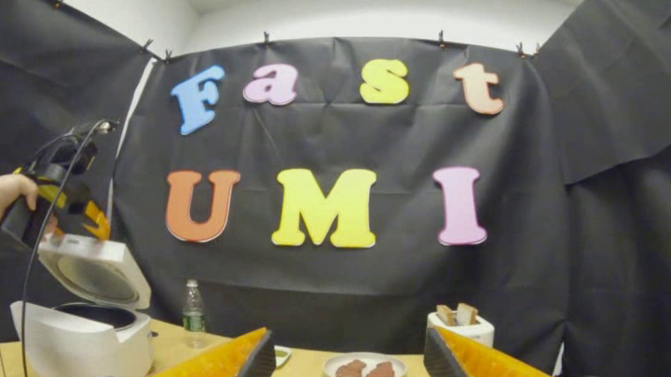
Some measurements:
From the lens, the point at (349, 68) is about 4.0 ft away.
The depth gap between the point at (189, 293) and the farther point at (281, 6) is 4.5 ft.
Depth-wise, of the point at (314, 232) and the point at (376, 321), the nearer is the point at (376, 321).
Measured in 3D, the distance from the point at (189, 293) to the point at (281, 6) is 8.2 ft.
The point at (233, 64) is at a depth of 4.3 ft.
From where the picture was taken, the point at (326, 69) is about 4.1 ft away.
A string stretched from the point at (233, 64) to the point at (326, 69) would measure 1.6 ft.
